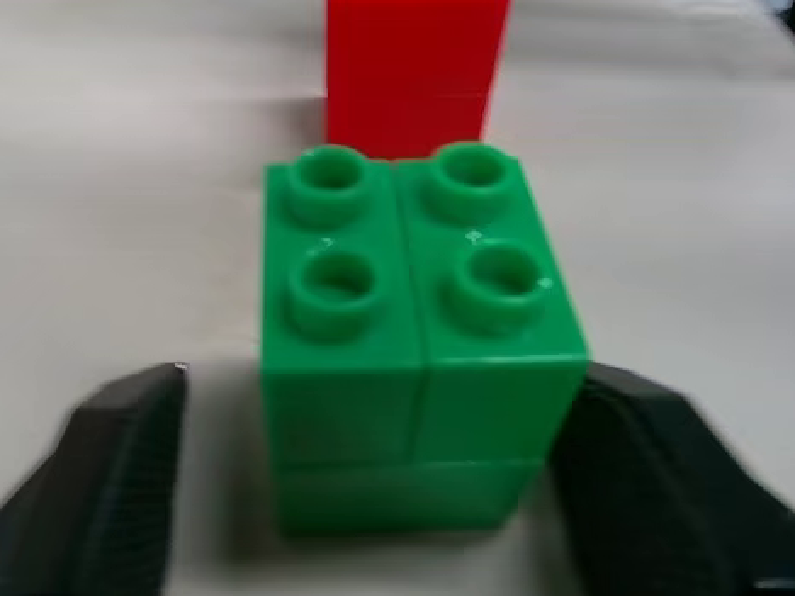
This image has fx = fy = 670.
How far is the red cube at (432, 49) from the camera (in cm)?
11.6
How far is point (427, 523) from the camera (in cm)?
8.9
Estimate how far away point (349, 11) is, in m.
0.113
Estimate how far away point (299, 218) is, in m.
0.079
